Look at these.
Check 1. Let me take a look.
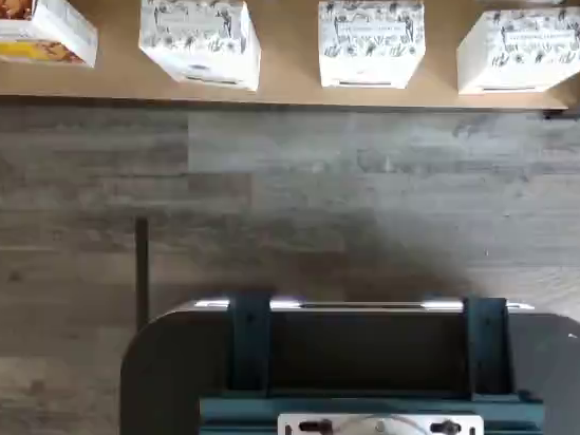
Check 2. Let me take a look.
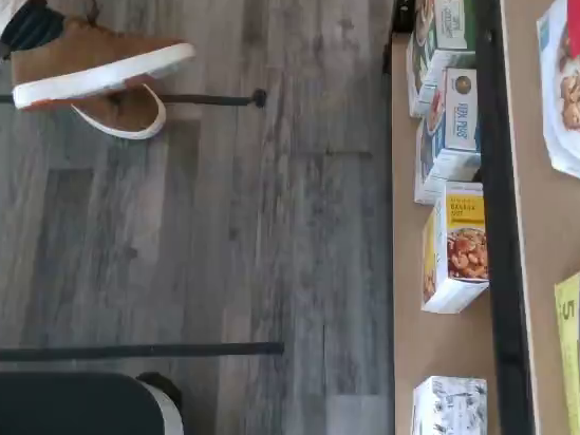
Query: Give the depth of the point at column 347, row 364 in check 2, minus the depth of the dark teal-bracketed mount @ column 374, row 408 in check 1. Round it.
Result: 43 centimeters
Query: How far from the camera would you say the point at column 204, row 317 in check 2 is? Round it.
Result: 105 centimeters
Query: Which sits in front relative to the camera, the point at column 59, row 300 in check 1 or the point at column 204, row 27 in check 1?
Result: the point at column 204, row 27 in check 1
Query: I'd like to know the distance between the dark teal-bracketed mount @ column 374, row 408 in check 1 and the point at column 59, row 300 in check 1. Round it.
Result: 62 centimeters
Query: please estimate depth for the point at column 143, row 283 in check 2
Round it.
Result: 107 centimeters
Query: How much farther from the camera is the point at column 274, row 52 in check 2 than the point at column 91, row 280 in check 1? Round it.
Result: 18 centimeters
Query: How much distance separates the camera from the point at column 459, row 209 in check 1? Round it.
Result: 98 centimeters
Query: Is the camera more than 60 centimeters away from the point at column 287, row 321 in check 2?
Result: yes
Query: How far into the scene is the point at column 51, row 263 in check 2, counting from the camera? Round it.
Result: 109 centimeters
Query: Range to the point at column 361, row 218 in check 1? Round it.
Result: 99 centimeters
